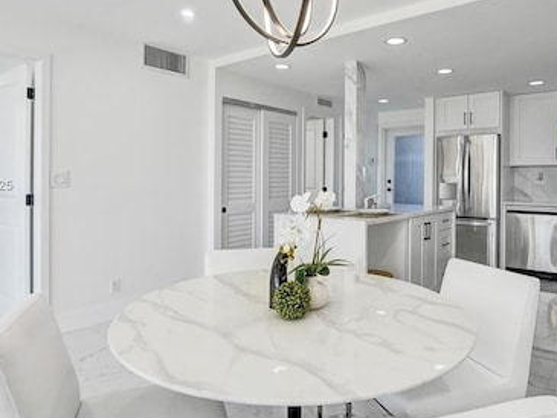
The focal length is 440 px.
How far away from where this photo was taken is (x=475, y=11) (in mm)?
2664

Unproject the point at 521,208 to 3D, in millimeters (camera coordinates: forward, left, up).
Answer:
(5037, -2848, 14)

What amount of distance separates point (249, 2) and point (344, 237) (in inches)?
67.9

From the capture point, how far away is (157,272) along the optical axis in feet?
13.2

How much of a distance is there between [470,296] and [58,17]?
128 inches

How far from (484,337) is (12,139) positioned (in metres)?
3.45

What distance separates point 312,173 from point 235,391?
4.65 metres

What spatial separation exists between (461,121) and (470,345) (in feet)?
15.3

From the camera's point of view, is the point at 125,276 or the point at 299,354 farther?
the point at 125,276

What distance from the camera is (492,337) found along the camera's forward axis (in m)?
1.62

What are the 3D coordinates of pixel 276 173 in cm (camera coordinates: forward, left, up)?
(503, 0, 42)

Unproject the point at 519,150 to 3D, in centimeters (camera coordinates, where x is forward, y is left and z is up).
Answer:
(520, -294, 72)

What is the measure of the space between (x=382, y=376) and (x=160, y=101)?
11.2 ft

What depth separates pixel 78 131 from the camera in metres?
3.45

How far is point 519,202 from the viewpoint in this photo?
17.0ft

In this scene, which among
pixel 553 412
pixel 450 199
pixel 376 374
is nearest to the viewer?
pixel 553 412

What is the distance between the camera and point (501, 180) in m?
5.11

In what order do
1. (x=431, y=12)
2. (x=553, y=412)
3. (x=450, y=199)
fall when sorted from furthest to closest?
(x=450, y=199) → (x=431, y=12) → (x=553, y=412)

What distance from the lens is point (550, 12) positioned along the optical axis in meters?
2.64

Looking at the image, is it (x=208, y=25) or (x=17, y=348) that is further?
(x=208, y=25)

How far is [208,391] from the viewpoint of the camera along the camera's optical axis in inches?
39.8

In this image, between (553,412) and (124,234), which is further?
(124,234)

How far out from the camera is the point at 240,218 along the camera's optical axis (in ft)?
15.2
